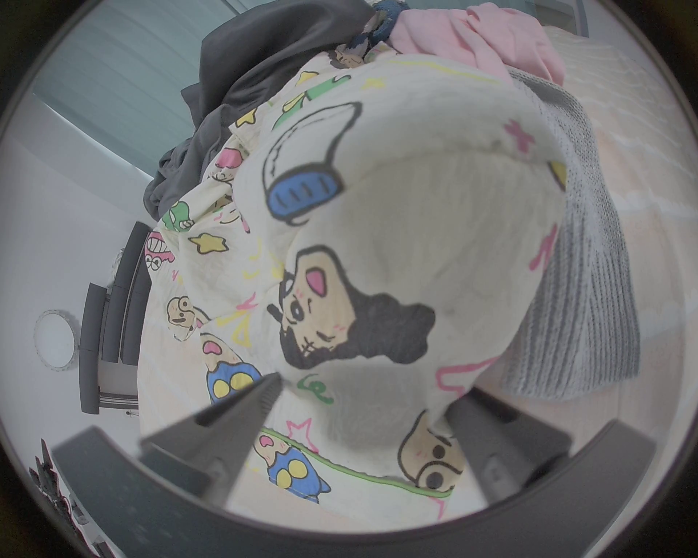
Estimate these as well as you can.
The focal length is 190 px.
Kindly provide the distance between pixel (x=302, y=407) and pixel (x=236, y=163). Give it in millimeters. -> around 177 millimeters
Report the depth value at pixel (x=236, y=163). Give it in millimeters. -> around 120 millimeters
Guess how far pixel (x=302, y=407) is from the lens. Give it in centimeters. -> around 9.0 centimeters
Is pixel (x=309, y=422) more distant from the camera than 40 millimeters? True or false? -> true
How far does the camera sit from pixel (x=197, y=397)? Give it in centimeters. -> around 13.7 centimeters
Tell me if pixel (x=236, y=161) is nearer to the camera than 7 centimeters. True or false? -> false
